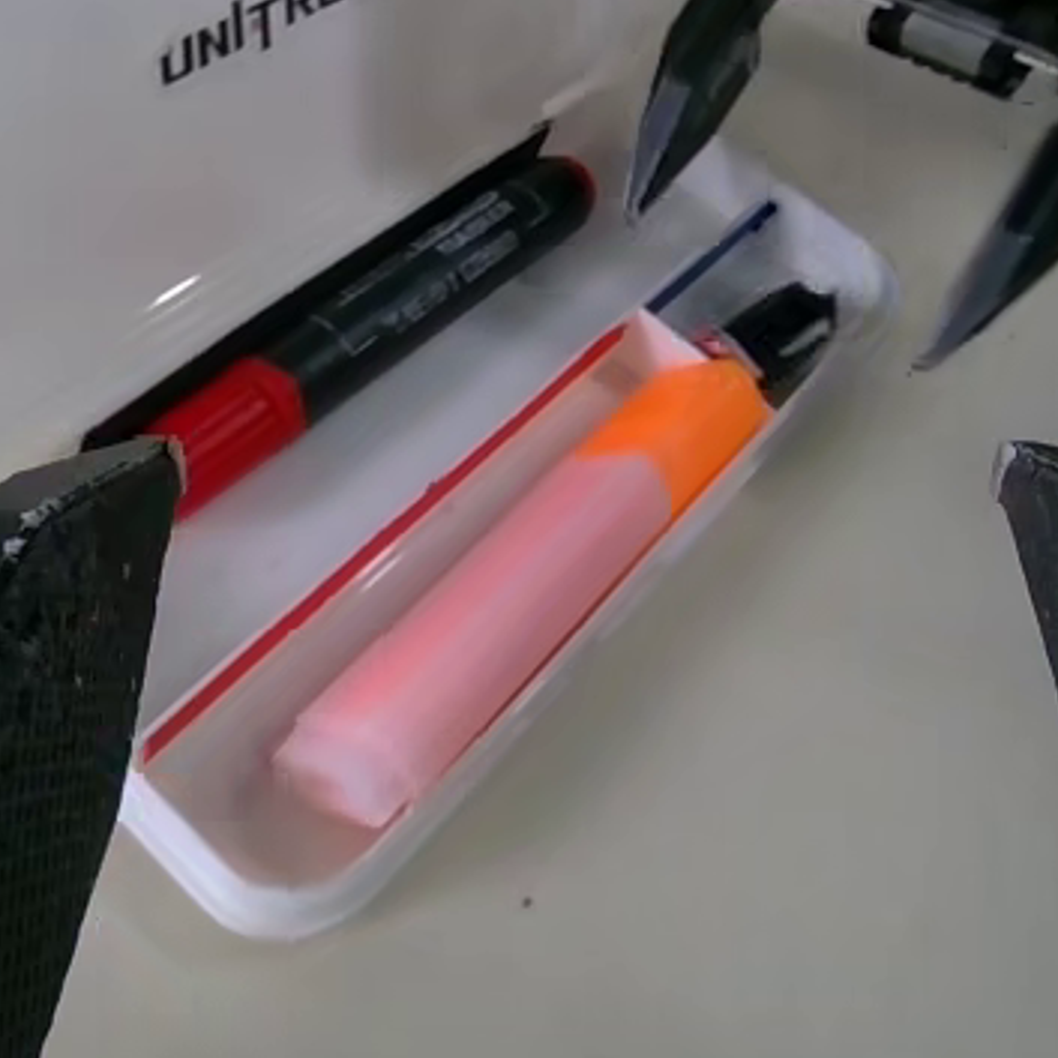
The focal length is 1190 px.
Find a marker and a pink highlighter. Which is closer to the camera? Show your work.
Marker: pixel (229, 427), depth ~ 20.0 cm
Pink highlighter: pixel (391, 726), depth ~ 17.0 cm
Comparison: 17.0 < 20.0
Closer to the camera: pink highlighter
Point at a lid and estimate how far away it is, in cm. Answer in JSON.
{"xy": [175, 82], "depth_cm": 19.8}
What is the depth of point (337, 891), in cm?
17.3
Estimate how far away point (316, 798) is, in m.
0.178
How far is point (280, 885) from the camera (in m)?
0.174
